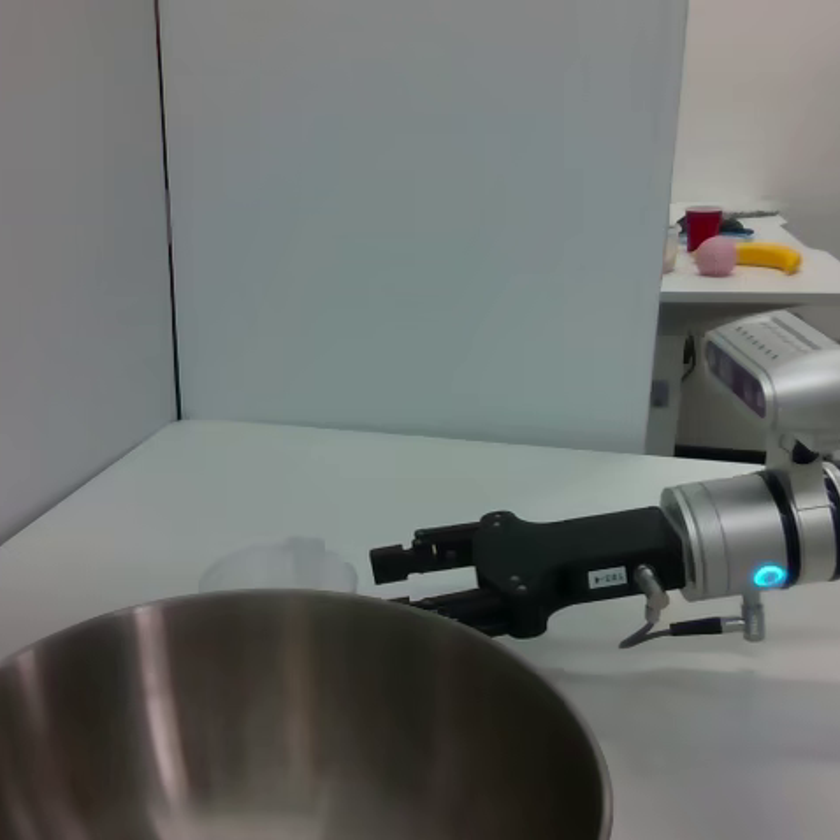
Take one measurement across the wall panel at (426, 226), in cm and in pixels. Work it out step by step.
Real span ≈ 38.8 cm
Edges: (173, 226), (665, 226)
Apparent span = 665 - 173 = 492 px
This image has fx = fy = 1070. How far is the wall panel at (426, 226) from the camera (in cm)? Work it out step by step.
Distance = focal length * real span / apparent span = 1070 * 38.8 / 492 = 84.4 cm
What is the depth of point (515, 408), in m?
0.868
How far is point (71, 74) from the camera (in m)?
0.725
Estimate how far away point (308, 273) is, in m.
0.874
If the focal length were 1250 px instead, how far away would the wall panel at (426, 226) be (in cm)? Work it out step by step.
Distance = focal length * real span / apparent span = 1250 * 38.8 / 492 = 98.6 cm
